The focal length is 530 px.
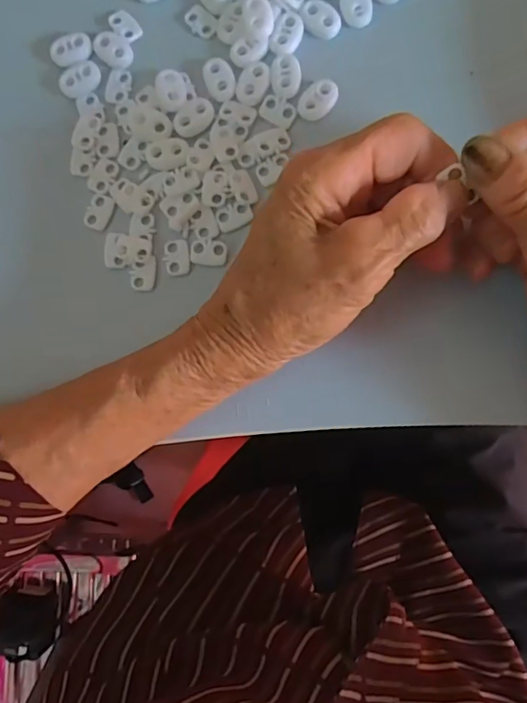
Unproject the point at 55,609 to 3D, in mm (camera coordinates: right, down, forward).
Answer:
(-290, 361, 737)

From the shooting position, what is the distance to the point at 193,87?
0.270 meters

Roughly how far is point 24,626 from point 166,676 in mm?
538

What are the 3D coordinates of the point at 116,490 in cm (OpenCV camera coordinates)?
(-25.9, 24.6, 93.2)

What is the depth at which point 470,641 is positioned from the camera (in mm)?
337

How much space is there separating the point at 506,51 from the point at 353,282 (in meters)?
0.167

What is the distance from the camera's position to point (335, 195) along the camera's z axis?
0.653ft

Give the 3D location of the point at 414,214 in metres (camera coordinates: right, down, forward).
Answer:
(0.055, -0.050, 0.192)

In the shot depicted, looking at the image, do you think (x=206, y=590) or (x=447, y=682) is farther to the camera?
(x=206, y=590)

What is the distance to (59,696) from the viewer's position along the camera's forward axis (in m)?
0.341

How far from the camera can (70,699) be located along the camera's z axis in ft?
1.086

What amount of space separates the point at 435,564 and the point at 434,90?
0.287 m

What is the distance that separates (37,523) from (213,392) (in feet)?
0.310

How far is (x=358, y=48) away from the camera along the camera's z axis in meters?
0.266

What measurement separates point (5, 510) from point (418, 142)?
0.718 ft

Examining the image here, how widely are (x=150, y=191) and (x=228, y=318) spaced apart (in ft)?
0.328

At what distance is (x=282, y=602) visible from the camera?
1.095 feet

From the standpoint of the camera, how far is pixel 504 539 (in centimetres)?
36.8

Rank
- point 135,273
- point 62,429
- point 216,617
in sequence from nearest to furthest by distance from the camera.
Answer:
point 62,429 → point 135,273 → point 216,617

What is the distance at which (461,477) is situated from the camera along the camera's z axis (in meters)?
0.376

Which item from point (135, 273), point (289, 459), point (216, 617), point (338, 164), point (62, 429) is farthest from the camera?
point (289, 459)

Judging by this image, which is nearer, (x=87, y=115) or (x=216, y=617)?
(x=87, y=115)
